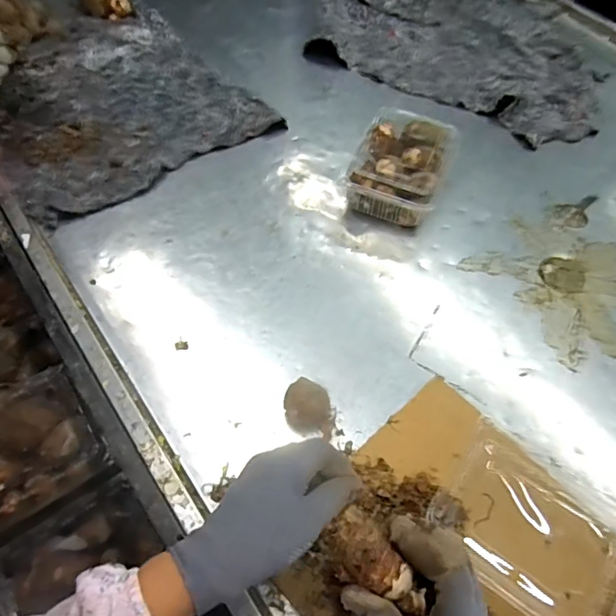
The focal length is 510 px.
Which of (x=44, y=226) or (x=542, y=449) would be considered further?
(x=44, y=226)

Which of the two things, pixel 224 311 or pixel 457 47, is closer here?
pixel 224 311

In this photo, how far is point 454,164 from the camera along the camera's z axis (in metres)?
0.769

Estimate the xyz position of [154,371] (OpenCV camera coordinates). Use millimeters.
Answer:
(-168, 70, 556)

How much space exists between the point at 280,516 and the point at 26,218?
517 millimetres

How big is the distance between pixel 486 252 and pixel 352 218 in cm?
18.6

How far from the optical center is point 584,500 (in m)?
0.473

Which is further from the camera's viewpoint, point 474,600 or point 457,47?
point 457,47

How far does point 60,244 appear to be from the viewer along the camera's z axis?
2.128 feet

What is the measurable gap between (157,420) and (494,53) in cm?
86.2

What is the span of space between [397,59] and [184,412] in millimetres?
713

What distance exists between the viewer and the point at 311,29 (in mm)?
906

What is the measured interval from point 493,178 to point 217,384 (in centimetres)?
51.4

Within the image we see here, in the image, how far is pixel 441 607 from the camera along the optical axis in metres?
0.309

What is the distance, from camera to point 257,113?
794 millimetres

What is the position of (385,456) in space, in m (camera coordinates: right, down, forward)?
(0.079, 0.152, 0.518)

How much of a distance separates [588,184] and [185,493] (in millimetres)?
704

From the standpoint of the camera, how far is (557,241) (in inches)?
27.39

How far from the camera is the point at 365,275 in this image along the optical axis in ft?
2.144

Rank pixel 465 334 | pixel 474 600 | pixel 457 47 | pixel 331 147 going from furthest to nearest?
pixel 457 47, pixel 331 147, pixel 465 334, pixel 474 600

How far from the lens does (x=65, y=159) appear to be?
2.360ft

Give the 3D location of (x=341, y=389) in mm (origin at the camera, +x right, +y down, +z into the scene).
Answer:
(37, 91, 563)

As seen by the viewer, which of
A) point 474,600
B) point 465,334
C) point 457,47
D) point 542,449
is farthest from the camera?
point 457,47
